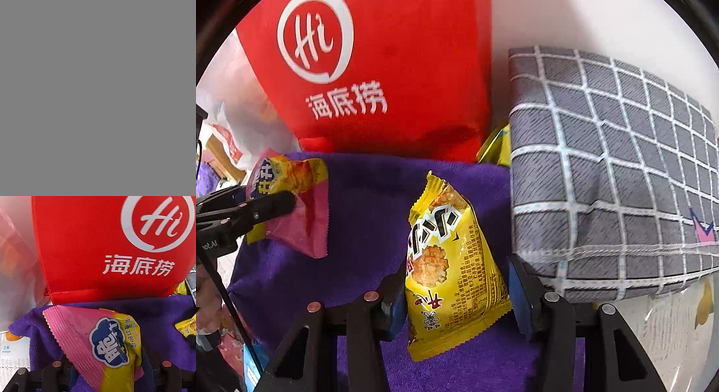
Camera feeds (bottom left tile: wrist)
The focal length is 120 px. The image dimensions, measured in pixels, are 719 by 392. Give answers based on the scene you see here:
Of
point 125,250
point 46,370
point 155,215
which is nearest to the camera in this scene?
point 46,370

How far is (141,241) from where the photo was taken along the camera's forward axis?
109 millimetres

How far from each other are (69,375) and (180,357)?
179 mm

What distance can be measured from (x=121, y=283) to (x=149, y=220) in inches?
3.43

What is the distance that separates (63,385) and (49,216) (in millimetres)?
118

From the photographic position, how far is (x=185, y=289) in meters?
0.205

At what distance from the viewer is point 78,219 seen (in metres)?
0.084

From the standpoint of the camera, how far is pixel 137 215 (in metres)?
0.086

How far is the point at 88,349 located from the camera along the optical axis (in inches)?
3.23

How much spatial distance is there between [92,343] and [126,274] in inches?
3.70

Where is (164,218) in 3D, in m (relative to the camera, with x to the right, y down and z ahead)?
(0.059, -0.074, 0.088)

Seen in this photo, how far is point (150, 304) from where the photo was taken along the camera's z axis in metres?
0.177

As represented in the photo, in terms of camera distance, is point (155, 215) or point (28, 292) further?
point (28, 292)

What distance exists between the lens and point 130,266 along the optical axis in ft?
0.448

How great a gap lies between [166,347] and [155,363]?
120mm

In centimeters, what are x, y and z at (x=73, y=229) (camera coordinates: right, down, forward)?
(-2.1, -5.3, 9.1)

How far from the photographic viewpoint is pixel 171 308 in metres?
0.189

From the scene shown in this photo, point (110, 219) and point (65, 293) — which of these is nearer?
point (110, 219)

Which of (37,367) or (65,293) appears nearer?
(37,367)

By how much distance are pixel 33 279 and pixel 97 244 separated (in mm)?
103

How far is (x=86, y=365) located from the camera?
77mm

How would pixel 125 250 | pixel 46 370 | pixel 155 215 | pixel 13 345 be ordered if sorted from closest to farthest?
pixel 46 370
pixel 155 215
pixel 125 250
pixel 13 345

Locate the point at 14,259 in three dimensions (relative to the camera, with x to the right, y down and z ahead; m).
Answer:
(-0.096, -0.042, 0.115)
